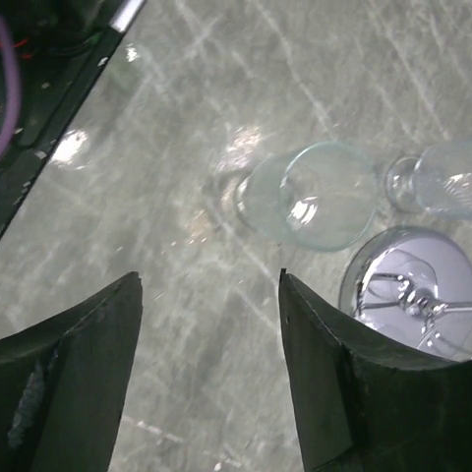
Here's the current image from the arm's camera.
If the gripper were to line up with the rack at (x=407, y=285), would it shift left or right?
right
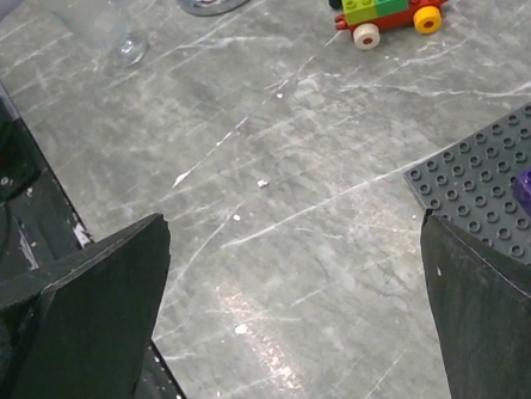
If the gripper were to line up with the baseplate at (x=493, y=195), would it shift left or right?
right
